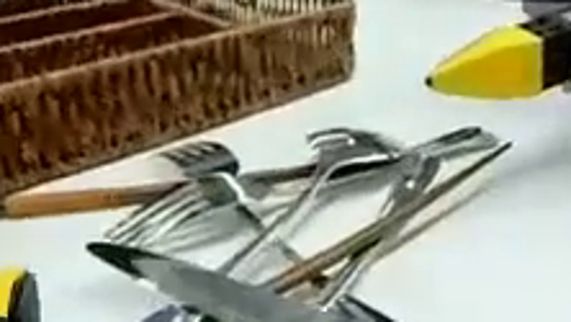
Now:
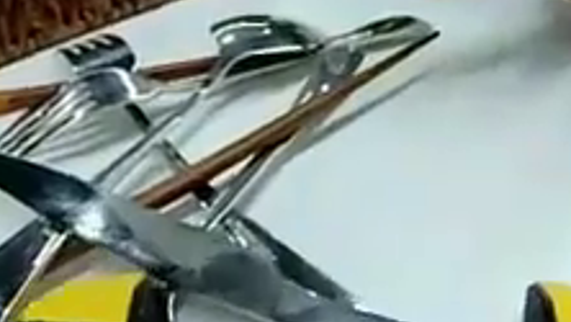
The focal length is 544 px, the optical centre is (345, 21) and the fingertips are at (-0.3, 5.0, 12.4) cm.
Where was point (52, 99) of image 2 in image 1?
[166, 198]
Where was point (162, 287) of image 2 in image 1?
out of view
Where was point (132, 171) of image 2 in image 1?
[253, 263]
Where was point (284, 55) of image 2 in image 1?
[373, 163]
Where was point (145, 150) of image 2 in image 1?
[262, 246]
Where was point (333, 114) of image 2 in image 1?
[420, 215]
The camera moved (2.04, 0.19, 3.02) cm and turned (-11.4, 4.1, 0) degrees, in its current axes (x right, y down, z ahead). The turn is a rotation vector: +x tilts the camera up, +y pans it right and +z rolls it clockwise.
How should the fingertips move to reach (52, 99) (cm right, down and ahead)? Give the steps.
Same point in image 1: (166, 198)
Lens distortion: too large to triangulate
Depth by eye: about 17.5 cm
Right of the camera: about -10.6 cm
Down from the camera: about 2.8 cm
Offset = (right, down, depth) - fingertips = (-10.6, 2.8, 17.5) - (-0.3, 5.0, 12.4) = (-10.3, -2.2, 5.1) cm
Is that point where the fingertips would close? no
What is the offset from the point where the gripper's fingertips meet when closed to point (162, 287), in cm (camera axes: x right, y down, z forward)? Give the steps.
Same point in image 1: out of view, so can't triangulate
Depth by eye: about 11.9 cm
Right of the camera: about -4.6 cm
Down from the camera: about 6.7 cm
Offset = (right, down, depth) - fingertips = (-4.6, 6.7, 11.9) - (-0.3, 5.0, 12.4) = (-4.3, 1.7, -0.5) cm
Is that point where the fingertips would close? maybe
